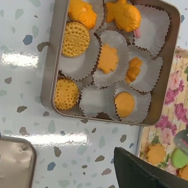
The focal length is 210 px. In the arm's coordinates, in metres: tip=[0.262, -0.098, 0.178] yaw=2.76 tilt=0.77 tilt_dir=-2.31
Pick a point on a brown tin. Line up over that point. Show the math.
Brown tin: at (53, 58)
Spot straight below the gripper: (22, 119)
Offset right in the picture ≈ 0.035 m
Offset up in the picture ≈ 0.085 m
Picture right, in the arm's axes = (cos(yaw), sin(yaw)) = (cos(2.76), sin(2.76)) = (-0.928, 0.372)
Picture up, in the arm's axes = (-sin(yaw), cos(yaw)) = (-0.372, -0.928)
Move = offset right * picture right + offset up * picture up = 0.035 * (-0.928, 0.372) + 0.085 * (-0.372, -0.928) = (-0.064, -0.066) m
Goal = tip + move = (0.262, -0.098) + (-0.064, -0.066) = (0.198, -0.164) m
Length of the move = sqrt((-0.064)^2 + (-0.066)^2) = 0.092 m
Lined up before moving (within 0.02 m)? 0.092 >= 0.02, so no
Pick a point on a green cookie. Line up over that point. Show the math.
Green cookie: at (179, 157)
Spot straight below the gripper: (22, 119)
Offset right in the picture ≈ 0.309 m
Offset up in the picture ≈ -0.089 m
Picture right, in the arm's axes = (cos(yaw), sin(yaw)) = (cos(2.76), sin(2.76)) = (-0.928, 0.372)
Picture up, in the arm's axes = (-sin(yaw), cos(yaw)) = (-0.372, -0.928)
Move = offset right * picture right + offset up * picture up = 0.309 * (-0.928, 0.372) + (-0.089) * (-0.372, -0.928) = (-0.254, 0.198) m
Goal = tip + move = (0.262, -0.098) + (-0.254, 0.198) = (0.008, 0.100) m
Length of the move = sqrt((-0.254)^2 + 0.198^2) = 0.322 m
Lined up before moving (within 0.02 m)? 0.322 >= 0.02, so no
